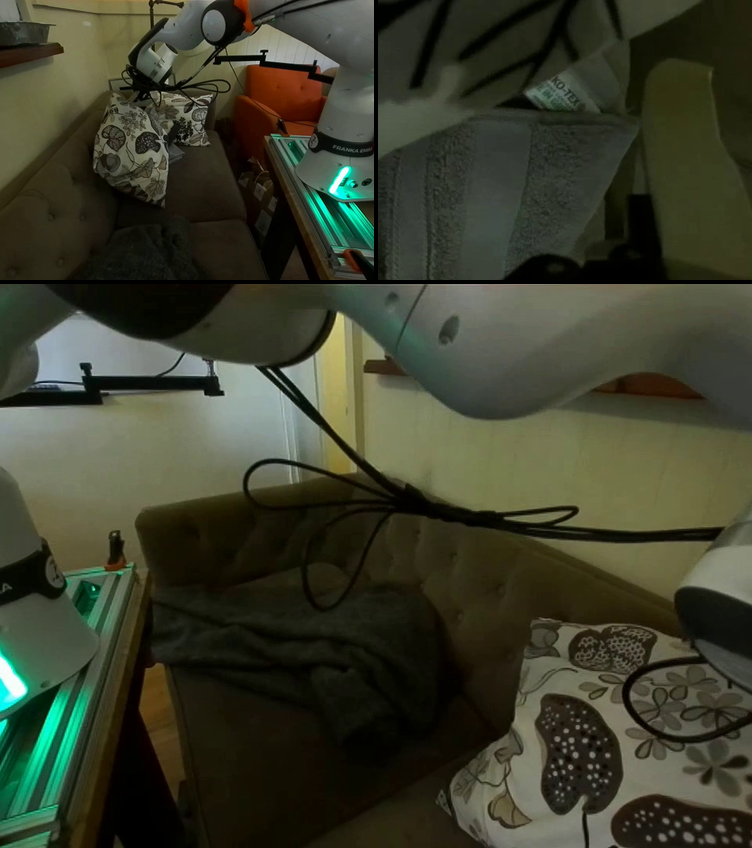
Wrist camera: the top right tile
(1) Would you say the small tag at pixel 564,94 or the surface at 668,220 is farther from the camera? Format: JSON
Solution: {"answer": "small tag at pixel 564,94"}
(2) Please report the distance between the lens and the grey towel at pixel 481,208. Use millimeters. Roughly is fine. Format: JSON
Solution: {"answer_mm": 258}
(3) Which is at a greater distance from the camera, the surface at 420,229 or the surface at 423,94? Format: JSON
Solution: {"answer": "surface at 420,229"}
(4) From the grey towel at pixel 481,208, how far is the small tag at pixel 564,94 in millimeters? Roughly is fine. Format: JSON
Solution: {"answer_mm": 68}
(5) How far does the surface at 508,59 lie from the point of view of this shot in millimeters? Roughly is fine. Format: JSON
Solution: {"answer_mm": 117}
